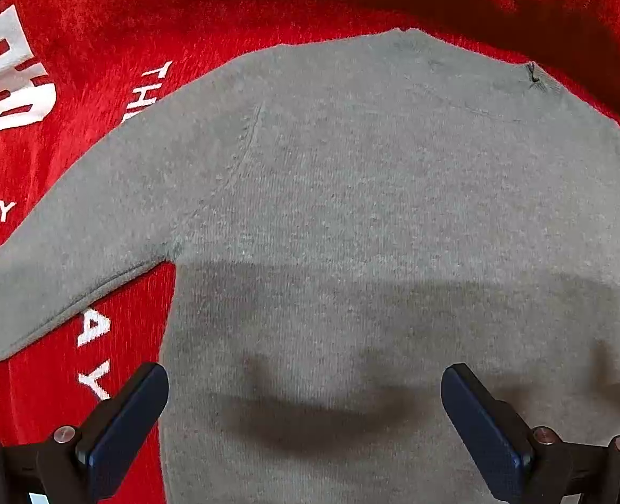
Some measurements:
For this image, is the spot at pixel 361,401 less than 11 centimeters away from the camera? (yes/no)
no
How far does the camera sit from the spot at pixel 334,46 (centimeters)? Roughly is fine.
~22 centimeters
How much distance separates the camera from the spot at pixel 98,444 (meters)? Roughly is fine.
~0.06 meters
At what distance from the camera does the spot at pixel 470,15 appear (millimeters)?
~212 millimeters
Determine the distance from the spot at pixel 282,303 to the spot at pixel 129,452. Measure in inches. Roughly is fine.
~4 inches
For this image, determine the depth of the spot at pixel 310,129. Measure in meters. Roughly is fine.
~0.20 meters
